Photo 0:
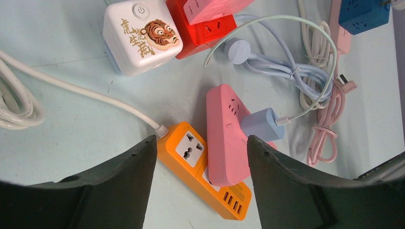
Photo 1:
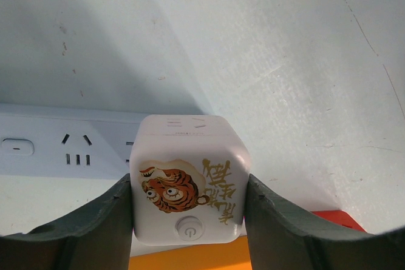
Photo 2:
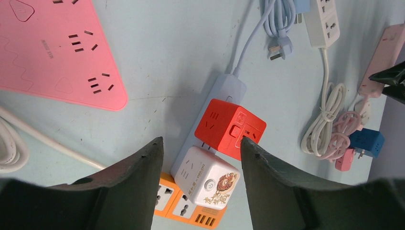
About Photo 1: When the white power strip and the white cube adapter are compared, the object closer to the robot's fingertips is the white cube adapter.
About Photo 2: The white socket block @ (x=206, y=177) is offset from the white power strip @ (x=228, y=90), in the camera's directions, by 1 in left, 4 in down and 2 in back.
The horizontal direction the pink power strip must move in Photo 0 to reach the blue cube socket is right.
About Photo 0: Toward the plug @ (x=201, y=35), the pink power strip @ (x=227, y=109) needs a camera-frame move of 1 in left, 3 in up and 3 in back.
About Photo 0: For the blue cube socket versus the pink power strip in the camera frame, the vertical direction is up.
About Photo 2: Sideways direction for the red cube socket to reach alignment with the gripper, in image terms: left.
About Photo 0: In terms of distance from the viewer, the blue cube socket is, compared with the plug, farther.
